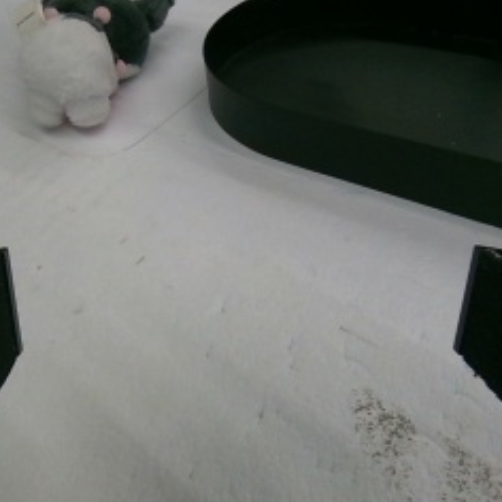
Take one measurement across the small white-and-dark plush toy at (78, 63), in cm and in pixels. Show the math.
True size: about 4.7 cm
Edges: (22, 67), (113, 61)
Size in the image = sqrt((113 - 22)^2 + (67 - 61)^2) = 91 px
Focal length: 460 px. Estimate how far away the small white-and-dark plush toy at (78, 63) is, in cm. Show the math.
Distance from the camera = focal length * true size / size in the image = 460 * 4.7 / 91 = 23.8 cm
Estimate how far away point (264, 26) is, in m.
0.300
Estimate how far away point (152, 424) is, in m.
0.147
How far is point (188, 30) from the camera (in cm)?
33.8
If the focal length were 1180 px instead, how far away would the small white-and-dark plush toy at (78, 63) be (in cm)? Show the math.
Distance from the camera = focal length * true size / size in the image = 1180 * 4.7 / 91 = 60.9 cm
